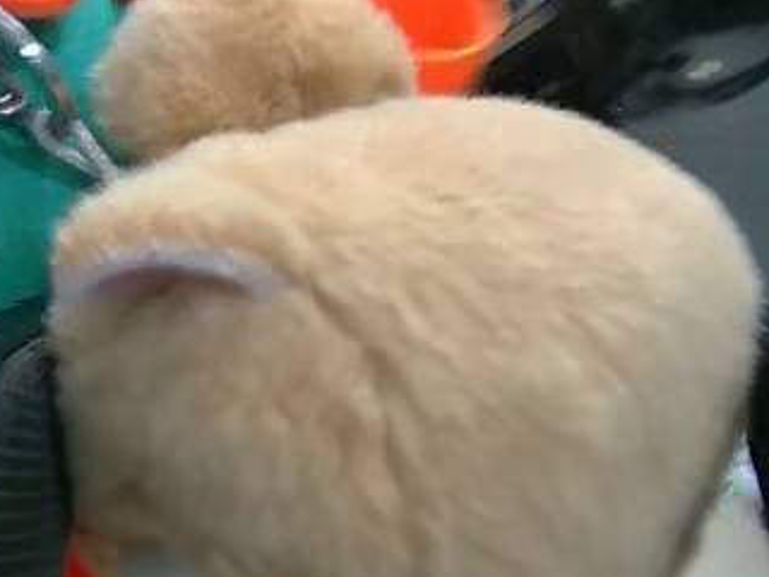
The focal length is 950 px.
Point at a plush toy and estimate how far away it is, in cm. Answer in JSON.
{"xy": [397, 383], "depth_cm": 7.1}
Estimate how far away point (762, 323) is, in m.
0.092
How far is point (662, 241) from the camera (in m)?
0.082
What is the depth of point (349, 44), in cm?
9.9
